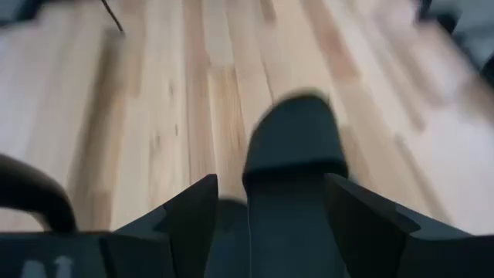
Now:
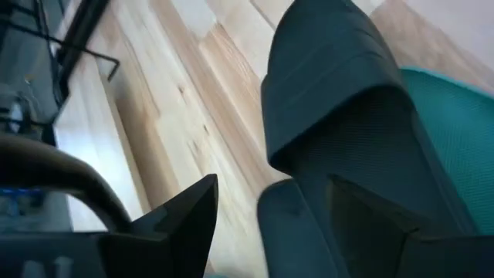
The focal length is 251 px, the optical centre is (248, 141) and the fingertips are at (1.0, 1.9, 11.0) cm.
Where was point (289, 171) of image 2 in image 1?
[248, 190]
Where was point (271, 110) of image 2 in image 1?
[257, 144]
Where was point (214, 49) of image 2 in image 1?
[219, 82]
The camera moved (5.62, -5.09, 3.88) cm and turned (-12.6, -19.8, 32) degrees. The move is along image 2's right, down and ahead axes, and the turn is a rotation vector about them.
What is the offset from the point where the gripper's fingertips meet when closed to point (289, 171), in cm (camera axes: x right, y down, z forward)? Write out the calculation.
Same point in image 1: (248, 190)
Lens distortion: small
Corrected for the turn = (248, 190) rotated by (12.6, 19.8, -32) degrees = (346, 105)
Disparity in y = 105 − 171 = -66 px
Pixels from centre = 105 − 141 = -36 px
Depth = (focal length × move down − pixels from centre × move ahead) ÷ disparity = (251 × (-5.09) − (-36) × 3.88) ÷ (-66) = (-1277.59 − (-139.68)) ÷ (-66) = -1137.91 ÷ (-66) = 17.2 cm
Right of the camera = (x − centre x) × depth ÷ focal length = (289 − 248) × 17.2 ÷ 251 = 2.8 cm
Down from the camera = (y − centre y) × depth ÷ focal length = (171 − 141) × 17.2 ÷ 251 = 2.1 cm
From the fingertips = (right, down, depth) − fingertips = (2.8, 2.1, 17.2) − (1.0, 1.9, 11.0) = (1.8, 0.2, 6.2) cm
Between the fingers? no
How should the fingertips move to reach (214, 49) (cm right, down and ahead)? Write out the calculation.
Same point in image 1: (219, 82)
Lens distortion: small
Corrected for the turn = (219, 82) rotated by (12.6, 19.8, -32) degrees = (258, 25)
Disparity in x = 258 − 214 = 44 px
Pixels from centre = 258 − 248 = 10 px
Depth = (focal length × move right − pixels from centre × move ahead) ÷ disparity = (251 × 5.62 − 10 × 3.88) ÷ 44 = (1410.62 − 38.8) ÷ 44 = 1371.82 ÷ 44 = 31.2 cm
Right of the camera = (x − centre x) × depth ÷ focal length = (214 − 248) × 31.2 ÷ 251 = -4.2 cm
Down from the camera = (y − centre y) × depth ÷ focal length = (49 − 141) × 31.2 ÷ 251 = -11.4 cm
From the fingertips = (right, down, depth) − fingertips = (-4.2, -11.4, 31.2) − (1.0, 1.9, 11.0) = (-5.2, -13.3, 20.2) cm
Between the fingers? no
